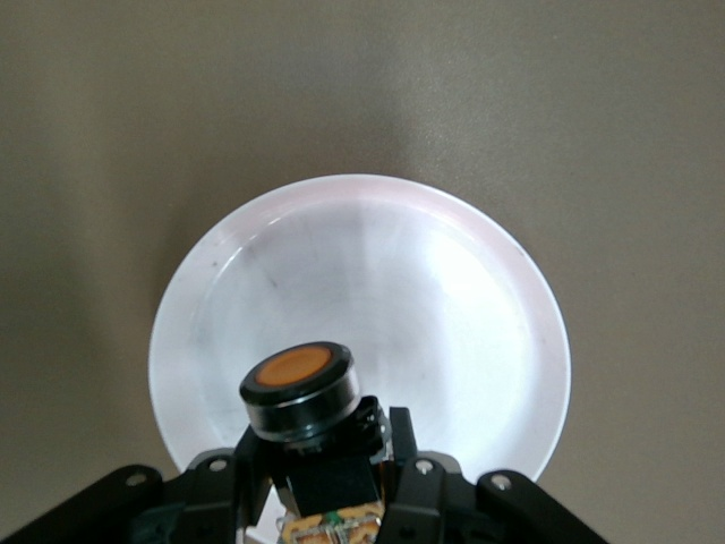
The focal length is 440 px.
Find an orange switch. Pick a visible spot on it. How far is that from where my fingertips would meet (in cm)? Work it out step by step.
Where the fingertips would meet: at (336, 433), depth ≈ 16.4 cm
Orange switch: at (303, 391), depth ≈ 12.1 cm
Forward = object depth − fingertip depth = 12.1 − 16.4 = -4.3 cm
Right of the fingertips ≈ -0.6 cm
Down from the fingertips ≈ -2.7 cm
Straight-line distance = √(forward² + right² + down²) = √((-4.3)² + (-0.6)² + (-2.7)²) = 5.1 cm
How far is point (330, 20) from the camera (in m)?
0.177
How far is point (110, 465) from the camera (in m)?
0.222
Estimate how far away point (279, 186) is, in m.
0.192
